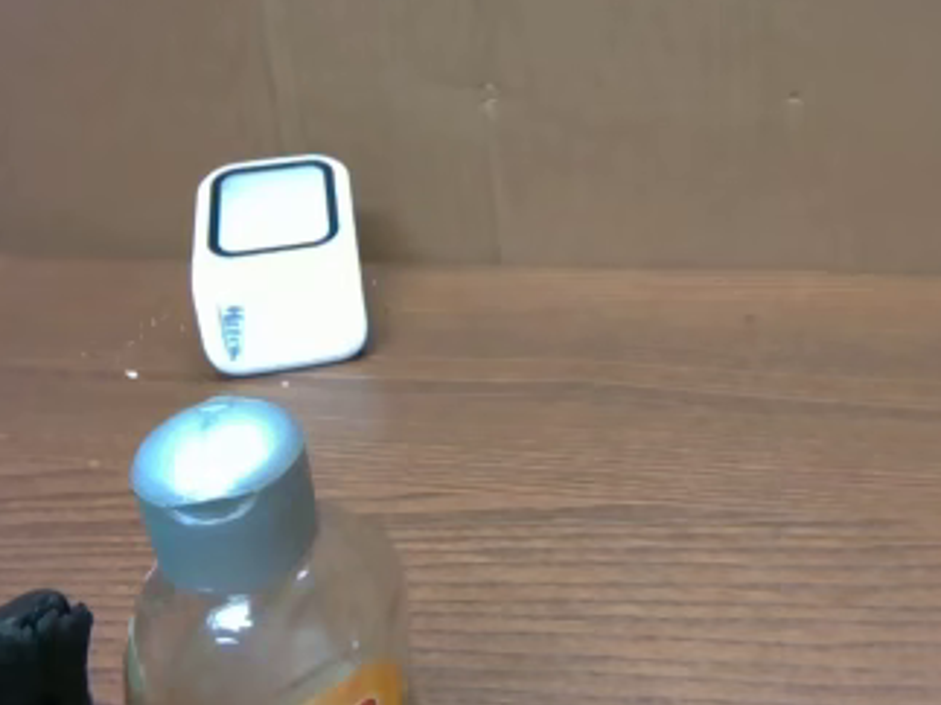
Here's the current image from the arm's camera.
**If the robot turns its camera a little to the right, does the bottle at (272, 651) move toward the middle of the view?**
no

**If a fog effect that thickens with distance were added to this image, which of the scanner or the bottle at (272, 651) would stay more clearly visible?**
the bottle

**If you were moving the scanner instead, would you move it left or right, as the camera sees it, to put it dead centre?**
right

**Which half of the photo should I crop off to remove the bottle at (272, 651), left or right?**
left

